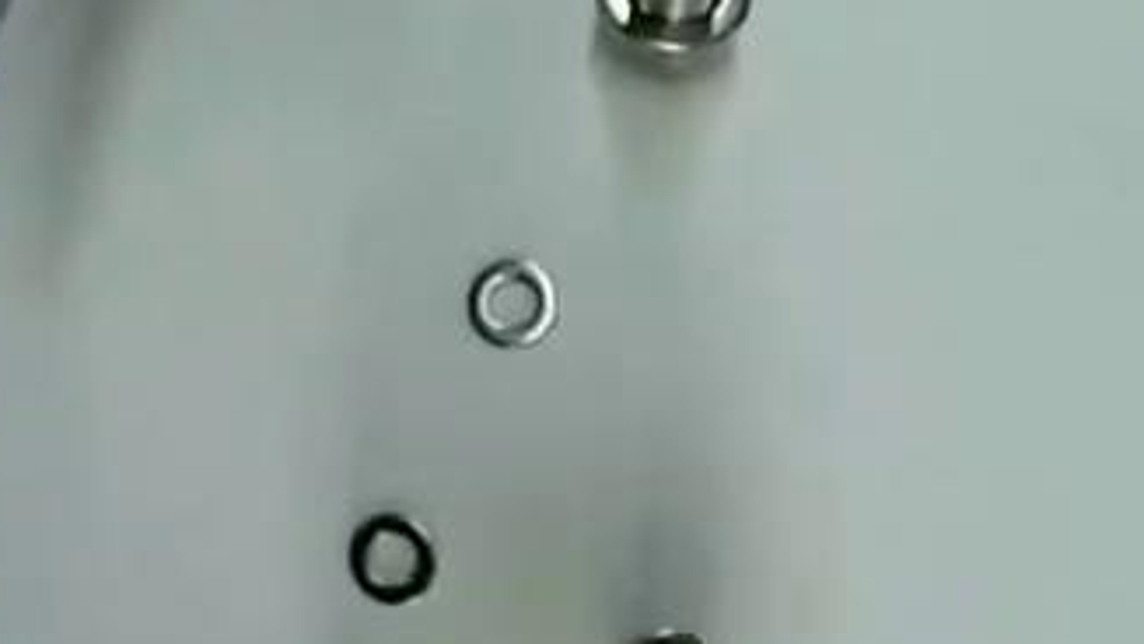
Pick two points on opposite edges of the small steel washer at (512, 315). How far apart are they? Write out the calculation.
Actual size ~ 1.9 cm
Endpoints: (512, 260), (512, 348)
Size in the image = 348 - 260 = 88 px
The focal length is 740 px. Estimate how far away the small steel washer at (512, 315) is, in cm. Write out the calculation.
Depth = focal length * actual size / size in the image = 740 * 1.9 / 88 = 16.0 cm
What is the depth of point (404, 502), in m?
0.149
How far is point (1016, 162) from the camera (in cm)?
17.3
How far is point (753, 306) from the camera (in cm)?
16.1
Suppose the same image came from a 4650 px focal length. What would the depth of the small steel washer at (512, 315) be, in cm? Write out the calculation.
Depth = focal length * actual size / size in the image = 4650 * 1.9 / 88 = 100.4 cm
